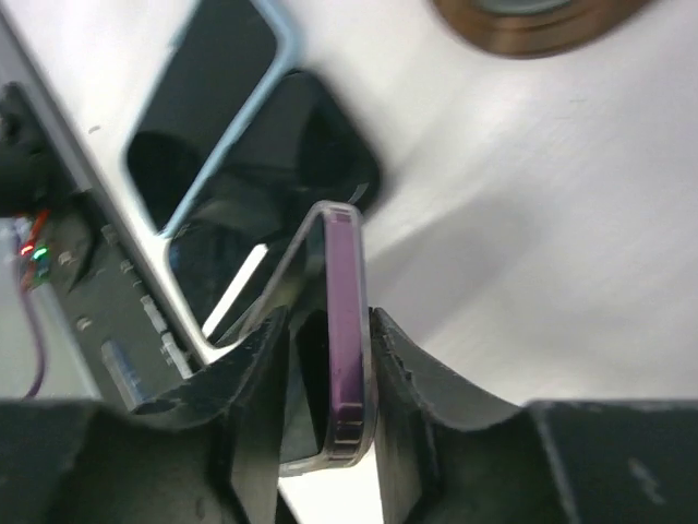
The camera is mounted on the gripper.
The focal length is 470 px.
**Need the closer of the purple phone @ (344, 273) and the spot at pixel (569, 174) to the camera.**
The purple phone @ (344, 273)

**Does the spot at pixel (71, 237) appear closer to the camera than the spot at pixel (168, 190) in this picture?**
No

**Guess how far the spot at pixel (215, 21) is from the lens. Report lengths in mm.**
Approximately 239 millimeters

**camera to the spot at pixel (505, 296) distance pls
Report lengths in mm.**
Approximately 175 millimeters

**distance the purple phone @ (344, 273) and the spot at pixel (505, 296)
Report lengths in mm.**
Approximately 76 millimeters

